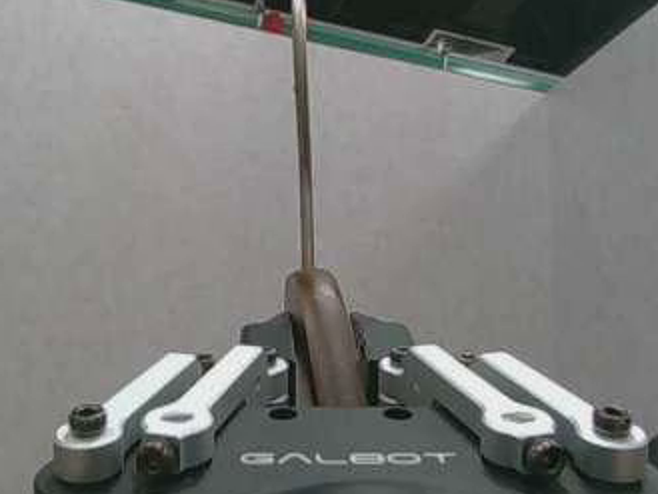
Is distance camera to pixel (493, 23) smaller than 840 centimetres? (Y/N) Y
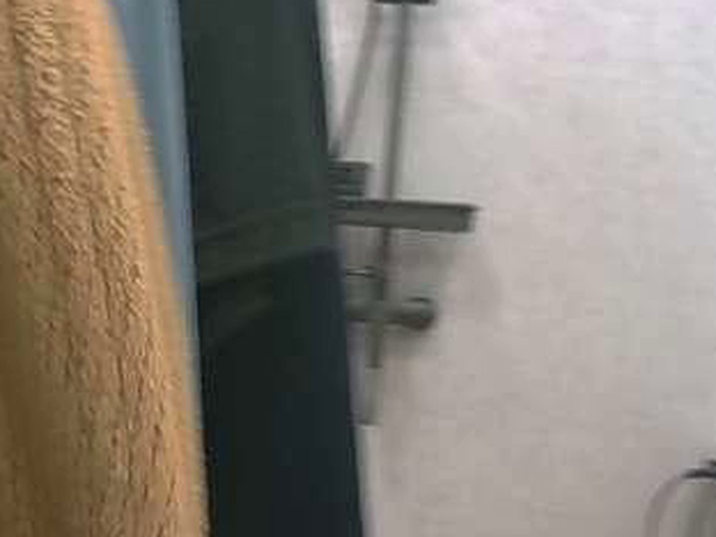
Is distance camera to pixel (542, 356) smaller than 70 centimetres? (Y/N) N
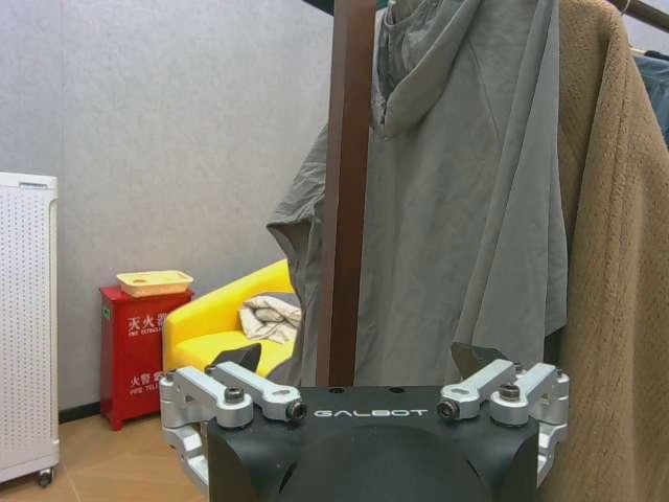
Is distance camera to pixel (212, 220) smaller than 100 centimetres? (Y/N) N
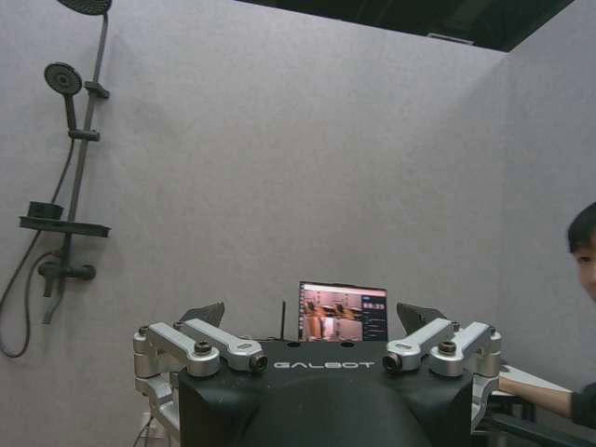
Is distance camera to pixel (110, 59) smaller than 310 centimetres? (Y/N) Y
